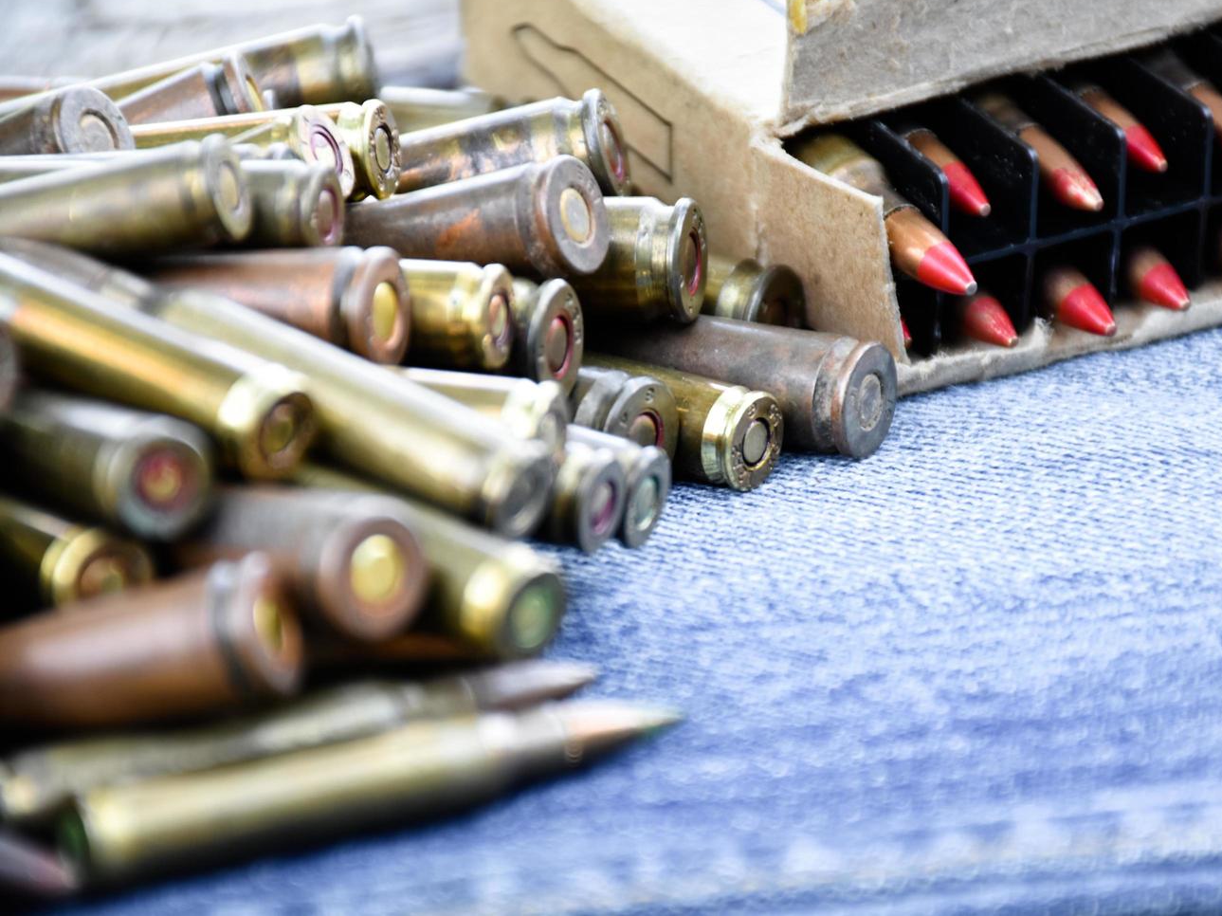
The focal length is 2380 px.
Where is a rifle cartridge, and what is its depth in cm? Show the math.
Location: (498, 220)
Edge pixels: (350, 223), (607, 217)
Apparent size = sqrt((607 - 350)**2 + (223 - 217)**2) = 257 px
Real size ~ 2.6 cm
Depth = focal length * real size / apparent size = 2380 * 2.6 / 257 = 24.1 cm
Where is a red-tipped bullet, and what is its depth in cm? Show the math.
Location: (1047, 155)
Edge pixels: (988, 94), (1099, 210)
Apparent size = sqrt((1099 - 988)**2 + (210 - 94)**2) = 161 px
Real size ~ 1.8 cm
Depth = focal length * real size / apparent size = 2380 * 1.8 / 161 = 26.6 cm
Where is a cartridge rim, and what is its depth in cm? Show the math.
Location: (860, 396)
Edge pixels: (857, 456), (862, 342)
Apparent size = sqrt((862 - 857)**2 + (456 - 342)**2) = 114 px
Real size ~ 1.2 cm
Depth = focal length * real size / apparent size = 2380 * 1.2 / 114 = 25.1 cm
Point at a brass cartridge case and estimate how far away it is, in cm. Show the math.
Location: (338, 797)
Edge pixels: (63, 844), (673, 714)
Apparent size = sqrt((673 - 63)**2 + (844 - 714)**2) = 624 px
Real size ~ 5.1 cm
Depth = focal length * real size / apparent size = 2380 * 5.1 / 624 = 19.5 cm
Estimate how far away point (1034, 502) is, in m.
0.244
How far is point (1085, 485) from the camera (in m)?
0.247
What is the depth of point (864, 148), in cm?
27.9
